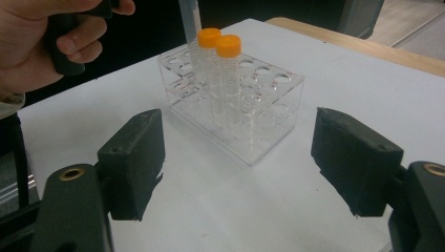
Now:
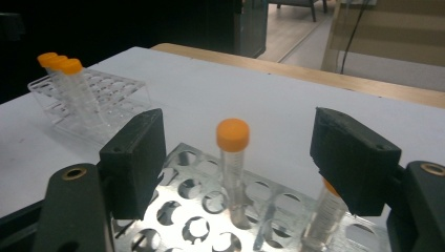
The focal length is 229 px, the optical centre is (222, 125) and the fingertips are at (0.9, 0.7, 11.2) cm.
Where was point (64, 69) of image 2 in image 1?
[220, 49]
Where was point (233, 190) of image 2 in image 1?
out of view
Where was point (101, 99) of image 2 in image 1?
[247, 93]
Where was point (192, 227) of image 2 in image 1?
out of view
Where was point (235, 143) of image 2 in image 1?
out of view
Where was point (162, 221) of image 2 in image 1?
out of view
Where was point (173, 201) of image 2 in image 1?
out of view
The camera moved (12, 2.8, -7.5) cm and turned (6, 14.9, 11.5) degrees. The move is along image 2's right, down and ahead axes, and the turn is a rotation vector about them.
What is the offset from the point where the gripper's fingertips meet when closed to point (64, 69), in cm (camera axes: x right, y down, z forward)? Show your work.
In image 1: (220, 49)
Lens distortion: small
With the camera's turn undone = (220, 49) rotated by (-6, -14.9, -11.5) degrees = (147, 80)
Parallax in x = 147 - 64 = 83 px
Pixels from centre = 147 - 222 = -75 px
Depth = (focal length * move right - pixels from centre * move ahead) / parallax = (229 * 12 - (-75) * (-7.5)) / 83 = (2748 - 562.5) / 83 = 2185.5 / 83 = 26.3 cm
Right of the camera ≈ -18.3 cm
Down from the camera ≈ -6.5 cm
From the fingertips = (right, down, depth) - fingertips = (-18.3, -6.5, 26.3) - (0.9, 0.7, 11.2) = (-19.2, -7.2, 15.1) cm
Would the fingertips close on that exact spot? no
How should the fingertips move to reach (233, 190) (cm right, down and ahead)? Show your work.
In image 1: out of view, so can't triangulate
Depth ≈ 17.0 cm
Right of the camera = (x - centre x) * depth / focal length = (233 - 222) * 17.0 / 229 = 0.8 cm
Down from the camera = (y - centre y) * depth / focal length = (190 - 125) * 17.0 / 229 = 4.8 cm
From the fingertips = (right, down, depth) - fingertips = (0.8, 4.8, 17.0) - (0.9, 0.7, 11.2) = (-0.1, 4.1, 5.8) cm
Would the fingertips close on that exact spot? no
